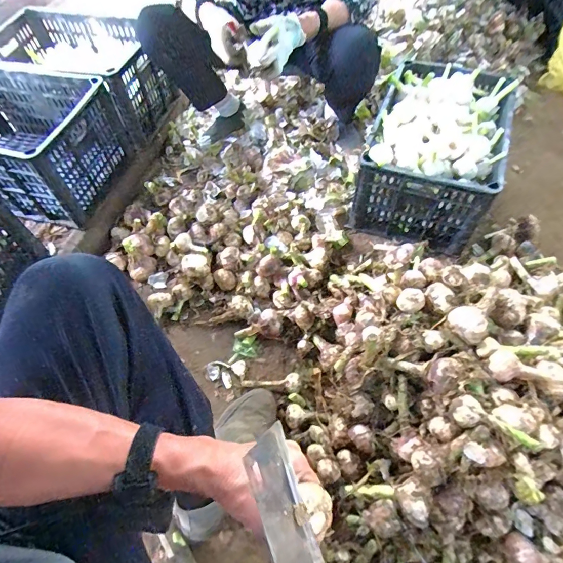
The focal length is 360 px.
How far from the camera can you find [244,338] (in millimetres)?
858

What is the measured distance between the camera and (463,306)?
649 millimetres

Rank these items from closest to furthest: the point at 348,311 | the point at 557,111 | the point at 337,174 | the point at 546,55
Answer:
1. the point at 348,311
2. the point at 337,174
3. the point at 557,111
4. the point at 546,55

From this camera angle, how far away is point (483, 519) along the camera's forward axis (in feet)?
1.852

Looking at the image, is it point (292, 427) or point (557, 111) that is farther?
point (557, 111)

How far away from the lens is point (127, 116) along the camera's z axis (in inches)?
42.19

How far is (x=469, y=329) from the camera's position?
2.019ft

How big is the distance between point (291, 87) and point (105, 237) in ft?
2.656

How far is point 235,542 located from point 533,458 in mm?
519

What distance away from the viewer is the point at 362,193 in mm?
889

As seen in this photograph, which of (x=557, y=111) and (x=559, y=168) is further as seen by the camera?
(x=557, y=111)

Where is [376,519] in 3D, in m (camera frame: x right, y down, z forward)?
(0.150, 0.376, 0.576)

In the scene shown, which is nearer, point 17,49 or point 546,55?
point 17,49

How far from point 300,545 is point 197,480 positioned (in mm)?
104

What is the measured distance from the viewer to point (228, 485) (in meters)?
0.333

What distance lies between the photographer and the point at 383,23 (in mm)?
1304

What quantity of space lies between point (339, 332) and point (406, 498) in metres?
0.312

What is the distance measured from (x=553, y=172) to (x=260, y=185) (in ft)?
2.883

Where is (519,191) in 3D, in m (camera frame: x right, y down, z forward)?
(0.694, -0.262, 1.062)

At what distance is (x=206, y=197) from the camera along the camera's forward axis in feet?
3.602

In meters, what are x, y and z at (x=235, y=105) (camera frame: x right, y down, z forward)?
(-0.155, -0.590, 1.224)

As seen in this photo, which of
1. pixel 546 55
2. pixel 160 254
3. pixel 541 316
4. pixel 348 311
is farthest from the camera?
pixel 546 55

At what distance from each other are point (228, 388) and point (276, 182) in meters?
0.601
